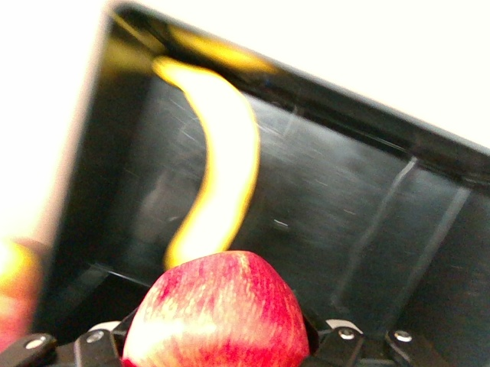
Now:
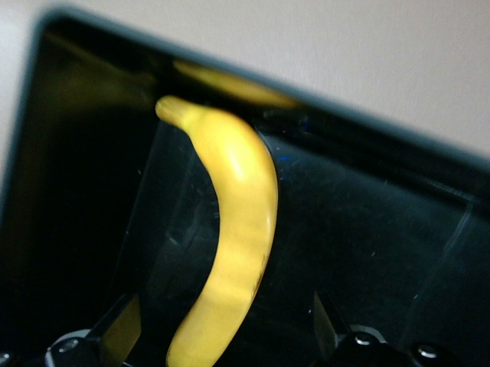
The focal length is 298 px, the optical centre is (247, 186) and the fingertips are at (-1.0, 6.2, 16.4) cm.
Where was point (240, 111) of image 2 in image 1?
[223, 72]
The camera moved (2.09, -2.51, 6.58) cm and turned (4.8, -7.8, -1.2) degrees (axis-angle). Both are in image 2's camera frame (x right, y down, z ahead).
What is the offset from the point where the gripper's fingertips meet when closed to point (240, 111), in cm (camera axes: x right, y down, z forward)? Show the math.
Same point in image 1: (223, 72)
Lens distortion: small
Without the rotation = (223, 72) rotated by (-4.8, 7.8, 1.2) degrees = (266, 100)
Shift in x = 266 - 240 = 26 px
Pixels from centre = 266 - 247 = 19 px
Depth = (focal length * move right - pixels from centre * move ahead) / shift = (298 * 2.09 - 19 * 6.58) / 26 = (622.82 - 125.02) / 26 = 497.8 / 26 = 19.1 cm
Right of the camera = (x - centre x) * depth / focal length = (240 - 247) * 19.1 / 298 = -0.4 cm
Down from the camera = (y - centre y) * depth / focal length = (111 - 186) * 19.1 / 298 = -4.8 cm
Offset = (right, down, depth) - fingertips = (-0.4, -4.8, 19.1) - (-1.0, 6.2, 16.4) = (0.6, -11.0, 2.7) cm
If I closed now, would that point be between the fingertips? no
